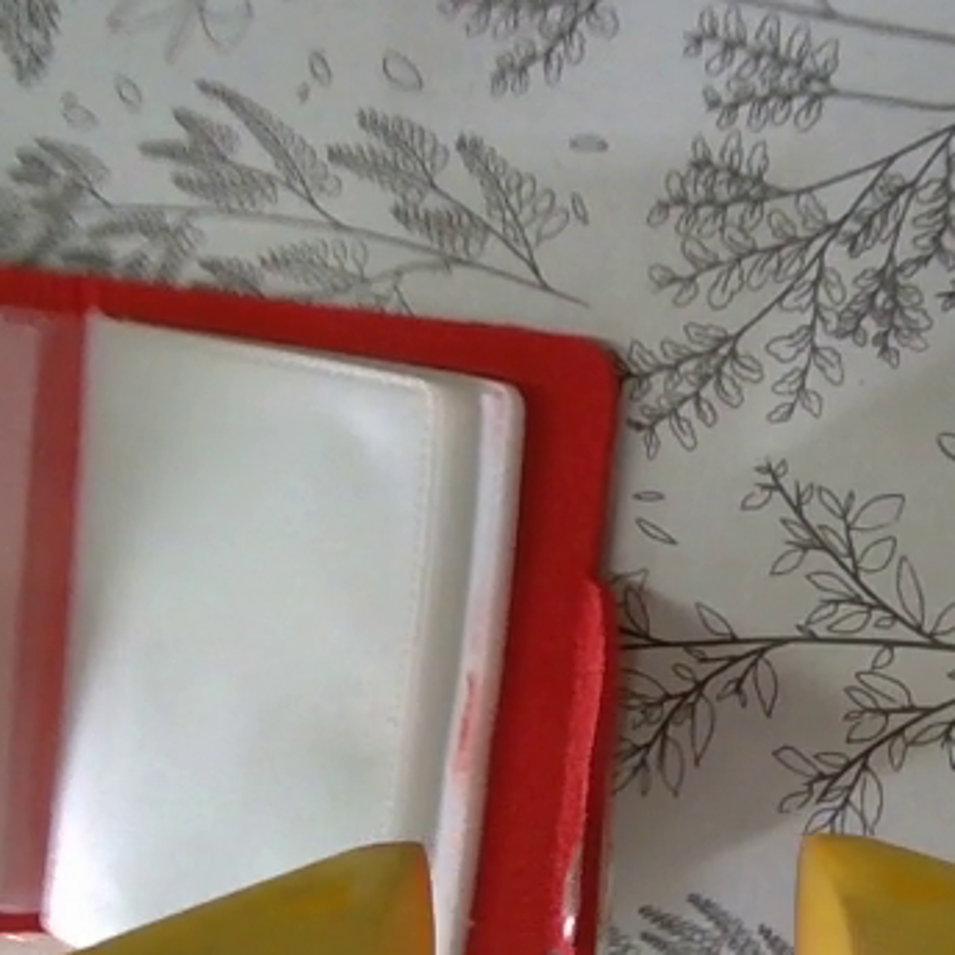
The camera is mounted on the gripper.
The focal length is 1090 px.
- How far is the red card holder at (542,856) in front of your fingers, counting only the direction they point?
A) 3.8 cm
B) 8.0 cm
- A
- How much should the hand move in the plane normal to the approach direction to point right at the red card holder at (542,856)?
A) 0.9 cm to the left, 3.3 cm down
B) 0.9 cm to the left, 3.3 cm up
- A
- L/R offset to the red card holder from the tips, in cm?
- 0.9 cm to the left
